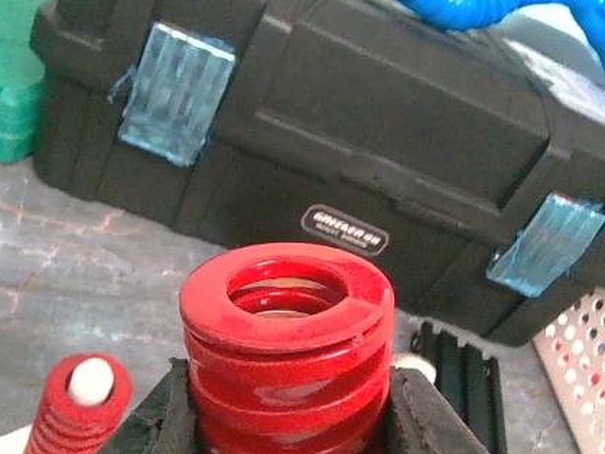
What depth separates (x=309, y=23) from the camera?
1.032 ft

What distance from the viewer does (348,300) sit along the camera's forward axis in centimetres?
8.5

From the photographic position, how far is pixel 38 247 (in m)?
0.332

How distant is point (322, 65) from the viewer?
0.323 m

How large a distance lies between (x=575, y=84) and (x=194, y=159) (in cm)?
30.2

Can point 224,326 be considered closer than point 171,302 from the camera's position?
Yes

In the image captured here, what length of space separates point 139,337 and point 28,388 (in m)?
0.064

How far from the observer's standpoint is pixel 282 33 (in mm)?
311

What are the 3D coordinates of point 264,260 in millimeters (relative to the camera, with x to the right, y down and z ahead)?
(-6, 6, 97)

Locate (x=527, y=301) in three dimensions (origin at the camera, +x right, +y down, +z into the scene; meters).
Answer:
(0.168, 0.055, 0.419)

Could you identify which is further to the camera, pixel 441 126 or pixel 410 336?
pixel 410 336

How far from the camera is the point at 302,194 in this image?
37.2 centimetres

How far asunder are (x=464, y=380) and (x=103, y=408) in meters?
0.245

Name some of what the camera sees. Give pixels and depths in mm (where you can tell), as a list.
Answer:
- small badge [328,224]: 388 mm
- black toolbox [436,133]: 349 mm
- large red spring [286,314]

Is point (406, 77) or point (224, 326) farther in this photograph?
point (406, 77)

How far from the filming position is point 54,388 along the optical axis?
0.651 ft

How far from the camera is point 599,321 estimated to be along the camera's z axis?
40.9 cm

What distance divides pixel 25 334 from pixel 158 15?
18.2 cm
